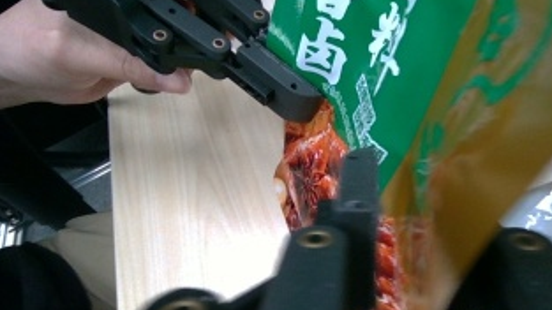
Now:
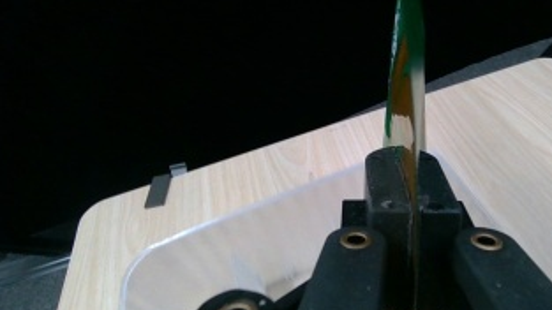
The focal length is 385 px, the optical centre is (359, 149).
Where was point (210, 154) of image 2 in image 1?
hidden
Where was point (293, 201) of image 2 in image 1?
out of view
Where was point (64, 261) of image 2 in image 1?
[100, 169]
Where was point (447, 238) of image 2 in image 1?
on the gripper
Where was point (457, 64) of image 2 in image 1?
out of view
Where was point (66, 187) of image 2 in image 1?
hidden
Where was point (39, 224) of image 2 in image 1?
[69, 129]
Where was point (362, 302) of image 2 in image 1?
on the gripper
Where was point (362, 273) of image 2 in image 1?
on the gripper
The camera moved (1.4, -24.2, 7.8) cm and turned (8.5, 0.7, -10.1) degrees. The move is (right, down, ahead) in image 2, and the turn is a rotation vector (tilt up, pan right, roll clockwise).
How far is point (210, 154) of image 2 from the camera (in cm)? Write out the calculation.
Match in image 1: hidden, so can't triangulate
Depth by eye ≈ 99.5 cm
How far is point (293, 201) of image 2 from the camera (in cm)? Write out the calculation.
Match in image 1: out of view, so can't triangulate
Depth by eye ≈ 28.8 cm
